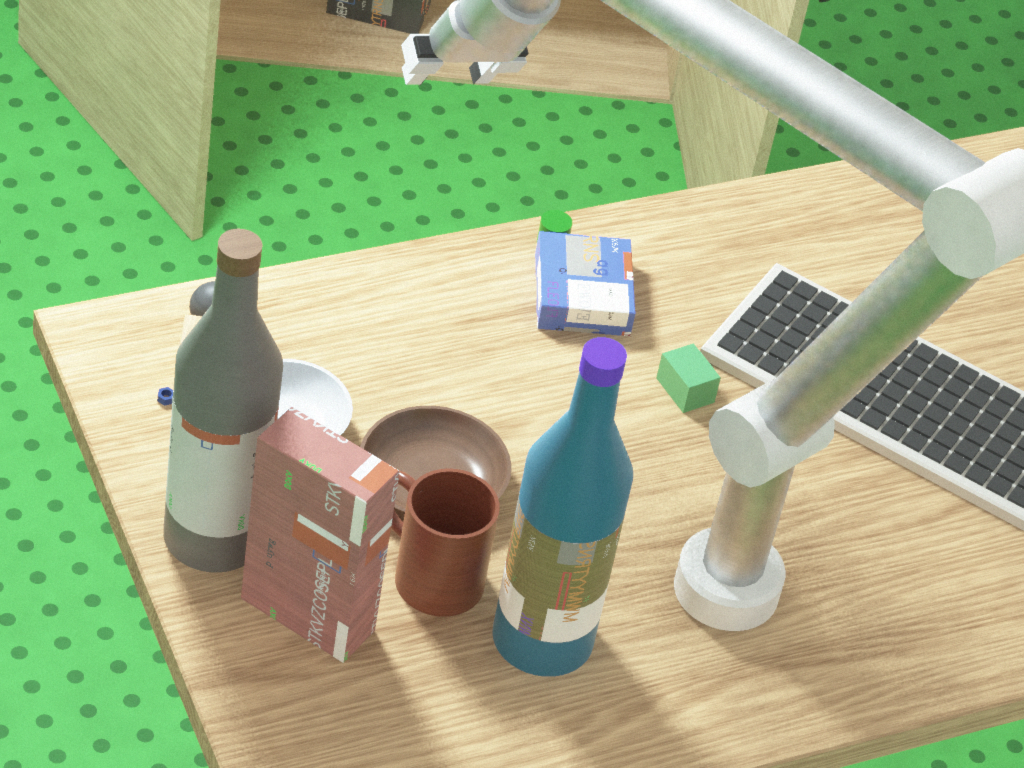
(1) How far do you reckon the keyboard @ (902, 406) is from the box @ (584, 284)? Roughly is fine. Answer in a sentence.
Solution: The keyboard @ (902, 406) and the box @ (584, 284) sit about 1 foot from each other.
(2) Depth estimate for the block @ (688, 377), please. Roughly is fine. Answer in a sentence.
Solution: The block @ (688, 377) lies at roughly 8 feet from the camera.
(3) Check whether the width of the box @ (584, 284) is under 0.53 feet.
Solution: yes
